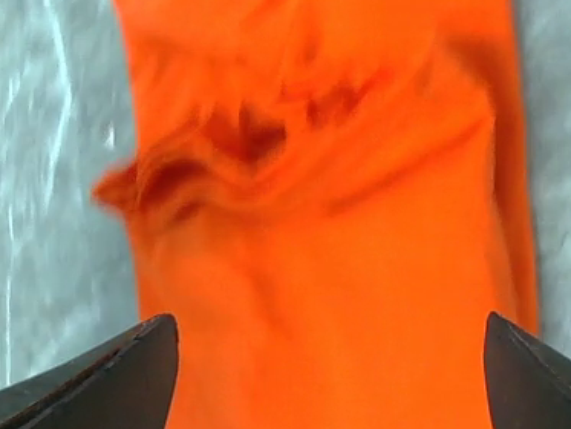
How far does the hand have to reach forward to get level with the orange cloth located at (328, 235), in millimeters?
97 millimetres.
Is the orange cloth located at (328, 235) within 40 millimetres of the gripper's line of approach? True or false?
False.
